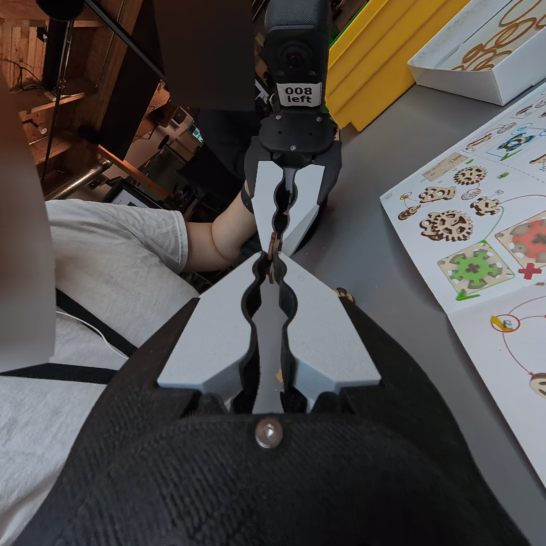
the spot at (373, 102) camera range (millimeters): 345
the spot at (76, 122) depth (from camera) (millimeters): 4749
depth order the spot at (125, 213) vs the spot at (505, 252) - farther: spot at (125, 213)
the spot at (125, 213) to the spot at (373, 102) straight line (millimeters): 431
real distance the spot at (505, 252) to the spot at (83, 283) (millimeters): 405
